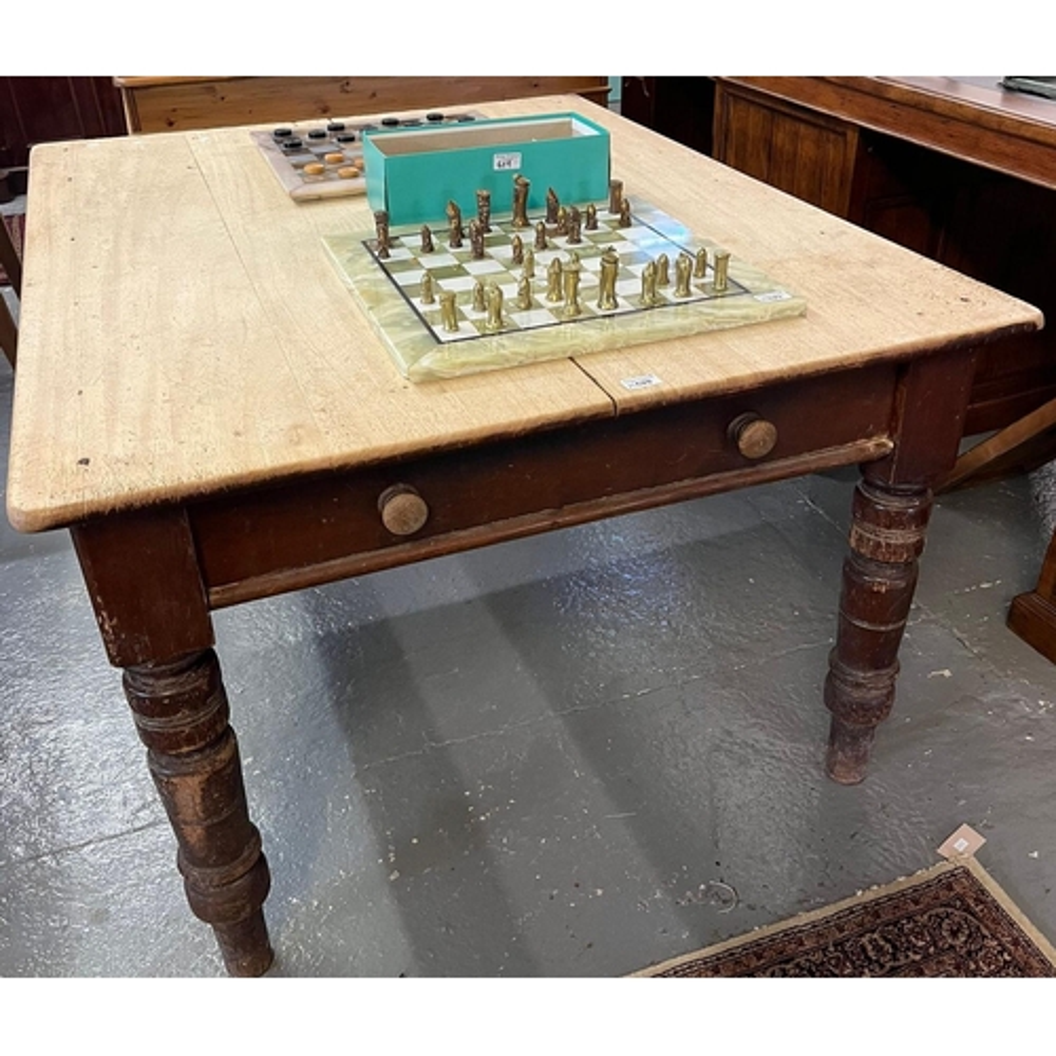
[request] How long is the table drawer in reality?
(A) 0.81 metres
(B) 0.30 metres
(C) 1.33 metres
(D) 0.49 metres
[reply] A
